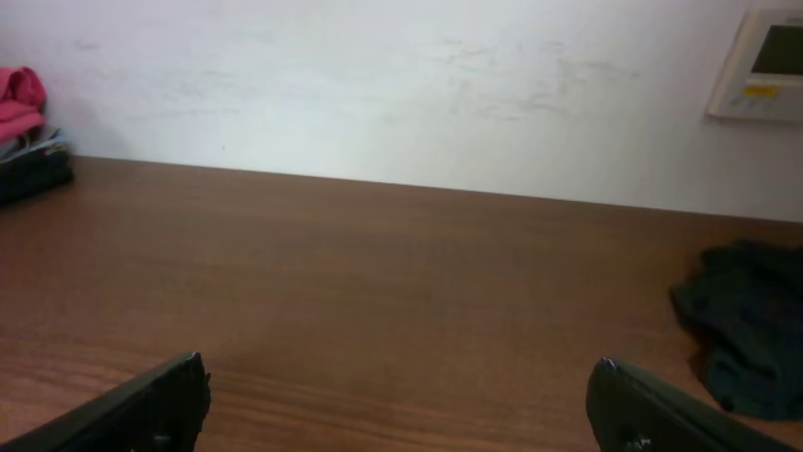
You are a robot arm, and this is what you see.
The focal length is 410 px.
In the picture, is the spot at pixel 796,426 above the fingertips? no
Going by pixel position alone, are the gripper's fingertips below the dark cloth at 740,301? yes
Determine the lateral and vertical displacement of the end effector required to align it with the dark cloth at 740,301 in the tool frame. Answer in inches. 11.9 in right, then 5.5 in down
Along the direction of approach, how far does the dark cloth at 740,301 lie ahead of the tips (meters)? 0.228 m
